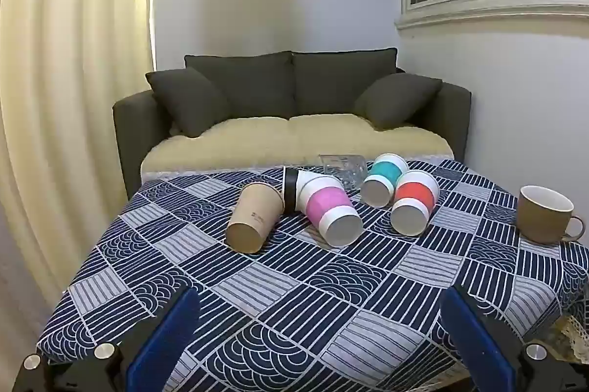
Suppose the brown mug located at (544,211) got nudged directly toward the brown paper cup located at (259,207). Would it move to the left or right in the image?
left
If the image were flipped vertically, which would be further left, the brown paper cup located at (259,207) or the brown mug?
the brown paper cup
